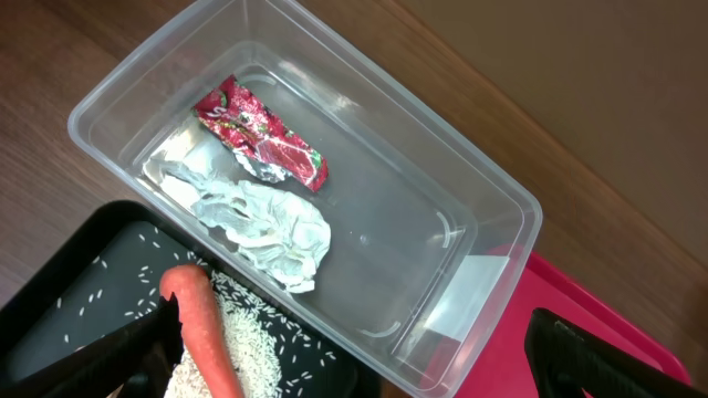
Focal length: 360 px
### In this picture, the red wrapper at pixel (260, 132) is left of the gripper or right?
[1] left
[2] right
[1]

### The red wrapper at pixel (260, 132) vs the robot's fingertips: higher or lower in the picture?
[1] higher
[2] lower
[1]

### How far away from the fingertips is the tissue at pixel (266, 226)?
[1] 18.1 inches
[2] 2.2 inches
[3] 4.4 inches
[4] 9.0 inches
[4]

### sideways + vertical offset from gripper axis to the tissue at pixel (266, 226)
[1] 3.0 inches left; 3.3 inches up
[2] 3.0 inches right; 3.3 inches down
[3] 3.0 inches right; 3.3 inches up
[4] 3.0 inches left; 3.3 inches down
[4]

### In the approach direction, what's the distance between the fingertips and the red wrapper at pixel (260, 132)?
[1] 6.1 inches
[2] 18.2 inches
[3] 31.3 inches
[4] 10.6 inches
[4]

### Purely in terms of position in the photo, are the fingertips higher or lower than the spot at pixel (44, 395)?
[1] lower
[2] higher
[2]

